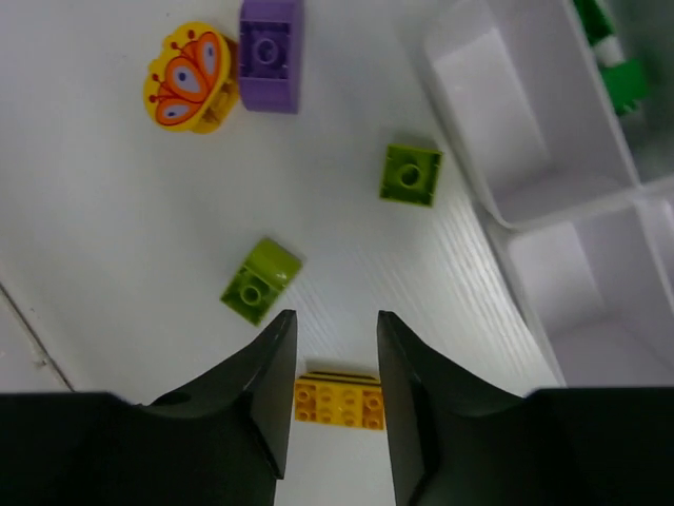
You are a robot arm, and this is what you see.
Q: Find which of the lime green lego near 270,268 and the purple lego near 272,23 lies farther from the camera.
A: lime green lego
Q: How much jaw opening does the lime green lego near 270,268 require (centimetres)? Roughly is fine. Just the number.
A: 3
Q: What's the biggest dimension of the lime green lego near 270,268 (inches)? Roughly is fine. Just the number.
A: 2
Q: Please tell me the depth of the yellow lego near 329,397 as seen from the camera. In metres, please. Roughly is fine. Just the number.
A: 0.28
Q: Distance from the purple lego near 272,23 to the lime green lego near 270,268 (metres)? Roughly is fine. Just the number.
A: 0.14
